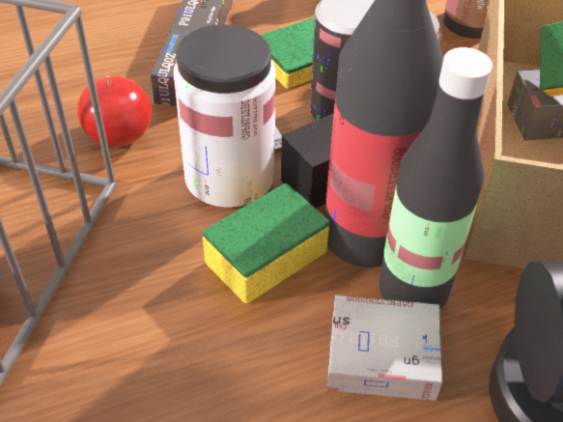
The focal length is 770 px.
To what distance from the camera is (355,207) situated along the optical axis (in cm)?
60.8

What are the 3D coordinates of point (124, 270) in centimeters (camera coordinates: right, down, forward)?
(-13.0, 5.0, 65.2)

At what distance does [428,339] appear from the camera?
57.7 cm

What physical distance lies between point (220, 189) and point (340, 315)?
0.16 metres

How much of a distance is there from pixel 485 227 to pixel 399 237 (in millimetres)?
102

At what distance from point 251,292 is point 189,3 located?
380 millimetres

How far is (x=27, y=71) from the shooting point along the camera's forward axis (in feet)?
1.72

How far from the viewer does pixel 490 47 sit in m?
0.74

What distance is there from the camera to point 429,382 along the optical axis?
555mm

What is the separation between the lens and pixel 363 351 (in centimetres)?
57.0

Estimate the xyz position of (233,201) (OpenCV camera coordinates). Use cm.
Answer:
(-4.2, -0.8, 68.9)

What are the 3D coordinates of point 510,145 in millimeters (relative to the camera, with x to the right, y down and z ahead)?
(229, -66, 762)

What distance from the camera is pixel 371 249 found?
25.22 inches

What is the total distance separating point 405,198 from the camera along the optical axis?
1.784ft

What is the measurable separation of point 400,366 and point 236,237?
16.7 cm

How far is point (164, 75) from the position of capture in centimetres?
76.8
